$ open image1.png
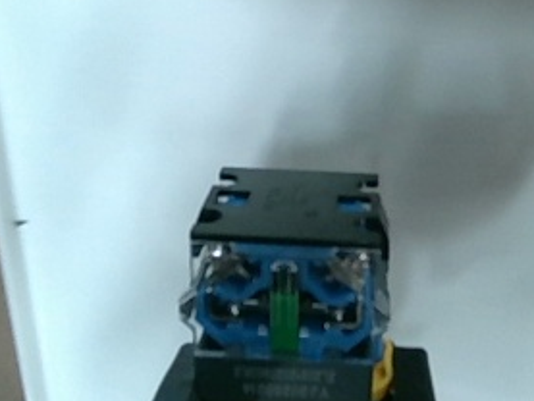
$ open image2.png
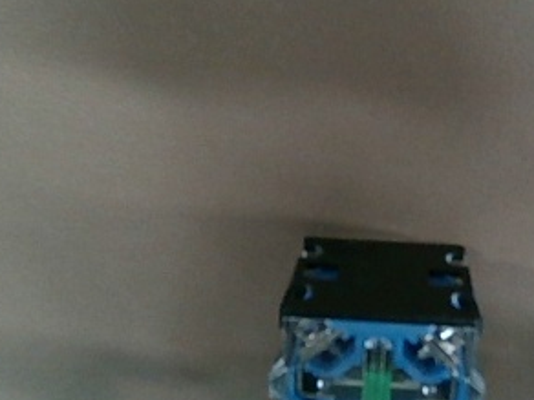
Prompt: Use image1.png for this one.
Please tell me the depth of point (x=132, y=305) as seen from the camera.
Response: Depth: 23.9 cm.

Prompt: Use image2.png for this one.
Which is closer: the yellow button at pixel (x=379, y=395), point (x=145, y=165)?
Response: The yellow button at pixel (x=379, y=395) is the nearer one.

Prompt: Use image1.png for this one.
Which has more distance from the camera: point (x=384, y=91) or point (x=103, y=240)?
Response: Farther: point (x=103, y=240)

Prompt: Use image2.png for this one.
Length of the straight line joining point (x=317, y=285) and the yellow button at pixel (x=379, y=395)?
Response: About 2.2 cm apart.

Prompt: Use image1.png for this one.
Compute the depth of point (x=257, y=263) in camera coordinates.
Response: 14.8 cm from the camera.

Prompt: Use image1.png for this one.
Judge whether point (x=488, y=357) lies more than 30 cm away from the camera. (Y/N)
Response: N

